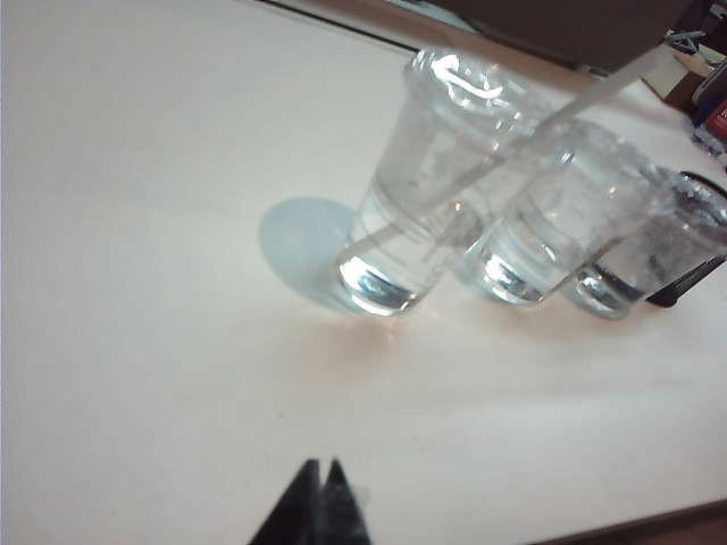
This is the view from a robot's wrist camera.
| the large coffee cup located at 437,192 distance from point 334,271 | 110 mm |
| depth of the large coffee cup located at 437,192 | 263 mm |
| distance from camera to point 334,271 | 347 mm |
| point 615,491 depth estimate | 324 mm |
| point 242,75 distance from viewpoint | 458 mm |
| point 709,319 depth | 529 mm |
| point 317,417 depth estimate | 271 mm |
| depth at point 124,295 | 270 mm |
